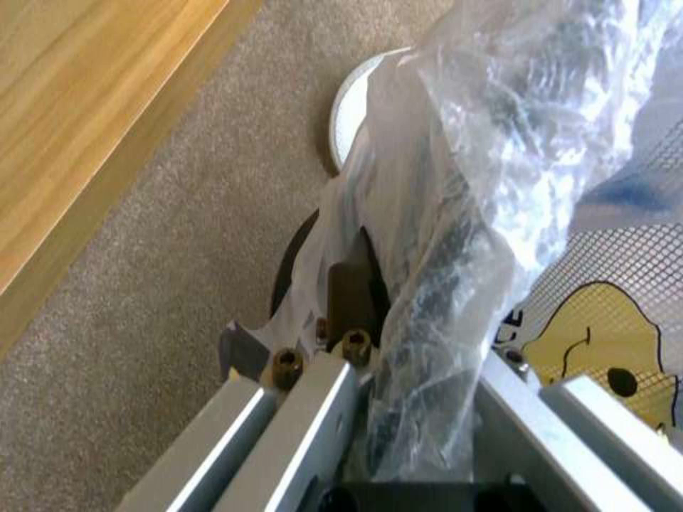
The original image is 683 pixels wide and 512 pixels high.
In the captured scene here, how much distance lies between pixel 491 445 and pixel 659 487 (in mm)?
31

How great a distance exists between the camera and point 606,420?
0.245ft

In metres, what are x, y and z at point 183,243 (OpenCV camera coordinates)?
(-0.159, -0.012, 0.351)

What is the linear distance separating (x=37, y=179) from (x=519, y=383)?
0.964ft

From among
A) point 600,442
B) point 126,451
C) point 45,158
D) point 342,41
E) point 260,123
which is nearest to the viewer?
point 600,442

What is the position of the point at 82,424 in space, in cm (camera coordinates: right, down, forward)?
(-22.6, 10.9, 30.1)

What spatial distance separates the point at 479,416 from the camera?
89 mm

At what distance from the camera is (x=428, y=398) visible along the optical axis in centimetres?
9.0

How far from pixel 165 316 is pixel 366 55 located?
36.2cm

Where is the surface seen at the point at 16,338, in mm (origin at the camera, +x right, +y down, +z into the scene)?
(-267, 49, 282)

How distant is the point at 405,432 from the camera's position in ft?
0.30

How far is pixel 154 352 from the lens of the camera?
330 mm

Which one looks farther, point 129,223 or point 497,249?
point 129,223

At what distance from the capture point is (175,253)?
347mm

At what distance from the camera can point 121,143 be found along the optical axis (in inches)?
10.14

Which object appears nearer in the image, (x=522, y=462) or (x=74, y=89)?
(x=522, y=462)

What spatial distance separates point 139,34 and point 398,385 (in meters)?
0.29

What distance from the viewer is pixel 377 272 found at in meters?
0.12

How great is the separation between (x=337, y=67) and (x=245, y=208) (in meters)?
0.19

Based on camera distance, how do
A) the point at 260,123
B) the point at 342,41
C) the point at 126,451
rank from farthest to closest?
the point at 342,41
the point at 260,123
the point at 126,451

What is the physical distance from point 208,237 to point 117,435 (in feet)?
0.53

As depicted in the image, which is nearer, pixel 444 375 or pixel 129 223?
pixel 444 375

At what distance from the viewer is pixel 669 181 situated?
16.1 cm
